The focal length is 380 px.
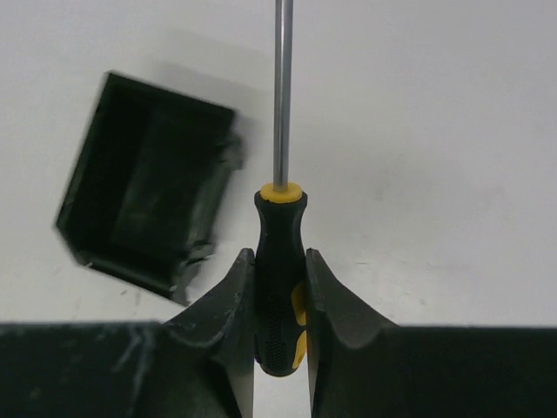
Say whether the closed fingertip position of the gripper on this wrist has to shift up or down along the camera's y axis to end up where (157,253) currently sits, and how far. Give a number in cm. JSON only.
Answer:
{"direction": "down", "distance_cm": 2.6}

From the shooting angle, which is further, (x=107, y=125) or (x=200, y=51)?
(x=200, y=51)

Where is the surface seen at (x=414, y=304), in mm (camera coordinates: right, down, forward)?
(129, 90, 350)

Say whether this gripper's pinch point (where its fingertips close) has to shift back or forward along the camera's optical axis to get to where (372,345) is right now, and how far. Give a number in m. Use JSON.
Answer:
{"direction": "back", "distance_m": 0.106}

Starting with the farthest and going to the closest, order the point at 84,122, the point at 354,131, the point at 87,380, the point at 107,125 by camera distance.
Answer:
the point at 84,122 → the point at 354,131 → the point at 107,125 → the point at 87,380

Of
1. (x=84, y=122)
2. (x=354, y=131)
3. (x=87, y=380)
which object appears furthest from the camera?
(x=84, y=122)

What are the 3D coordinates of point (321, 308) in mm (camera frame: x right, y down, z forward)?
(10, 24, 89)

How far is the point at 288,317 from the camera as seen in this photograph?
0.444 ft

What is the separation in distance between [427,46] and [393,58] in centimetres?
3.5

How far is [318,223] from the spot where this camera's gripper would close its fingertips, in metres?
0.218

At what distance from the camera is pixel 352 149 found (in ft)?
1.193

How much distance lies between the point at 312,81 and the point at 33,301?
370 millimetres

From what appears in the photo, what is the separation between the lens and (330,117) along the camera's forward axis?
36.7 cm

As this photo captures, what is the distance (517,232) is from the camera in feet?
1.122

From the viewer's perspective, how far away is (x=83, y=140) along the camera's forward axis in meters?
0.320

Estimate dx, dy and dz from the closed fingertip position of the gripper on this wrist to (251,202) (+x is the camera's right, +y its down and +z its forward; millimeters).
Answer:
(-28, -25, 225)

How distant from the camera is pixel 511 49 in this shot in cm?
35.2

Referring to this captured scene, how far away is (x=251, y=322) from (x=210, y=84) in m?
0.314

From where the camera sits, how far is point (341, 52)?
368 mm

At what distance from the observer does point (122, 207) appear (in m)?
0.383

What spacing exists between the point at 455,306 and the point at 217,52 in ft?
1.119

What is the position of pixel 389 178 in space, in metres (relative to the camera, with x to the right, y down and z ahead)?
(0.107, -0.029, 0.358)

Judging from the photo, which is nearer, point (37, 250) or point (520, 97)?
point (520, 97)

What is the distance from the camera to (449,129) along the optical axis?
35.4 centimetres

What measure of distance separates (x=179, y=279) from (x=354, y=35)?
0.284 metres

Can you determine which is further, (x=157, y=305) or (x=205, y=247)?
(x=157, y=305)

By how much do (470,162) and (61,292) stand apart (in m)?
0.433
